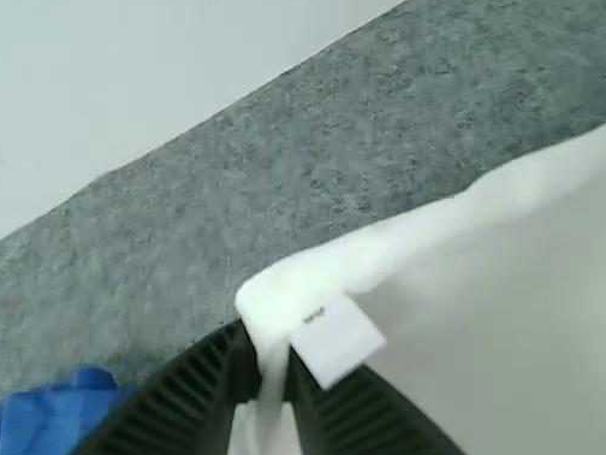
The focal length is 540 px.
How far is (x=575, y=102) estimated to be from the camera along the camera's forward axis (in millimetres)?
246

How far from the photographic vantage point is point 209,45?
0.296m

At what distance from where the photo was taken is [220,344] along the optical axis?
119 mm

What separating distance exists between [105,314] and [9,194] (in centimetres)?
10.4

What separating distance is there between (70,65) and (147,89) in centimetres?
4.2

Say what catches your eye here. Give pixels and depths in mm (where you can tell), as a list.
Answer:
- blue shirt (23, 430): 251 mm
- white shirt (518, 308)
- small white label (334, 336): 116 mm

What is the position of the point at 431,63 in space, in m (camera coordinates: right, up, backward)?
(0.067, 0.086, -0.287)

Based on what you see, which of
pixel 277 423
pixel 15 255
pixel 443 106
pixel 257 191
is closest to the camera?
pixel 277 423

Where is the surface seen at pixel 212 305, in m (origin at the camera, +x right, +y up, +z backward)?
(-0.047, -0.040, -0.277)

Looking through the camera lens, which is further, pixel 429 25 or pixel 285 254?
pixel 429 25

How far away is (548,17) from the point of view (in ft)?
0.886

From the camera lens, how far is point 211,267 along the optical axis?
28.7 cm

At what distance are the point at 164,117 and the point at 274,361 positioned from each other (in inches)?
9.38

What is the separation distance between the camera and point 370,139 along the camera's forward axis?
282 millimetres

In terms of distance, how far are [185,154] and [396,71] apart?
0.133 meters

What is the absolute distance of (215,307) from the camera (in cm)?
27.6

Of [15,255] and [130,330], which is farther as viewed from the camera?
[15,255]

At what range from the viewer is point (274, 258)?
274mm
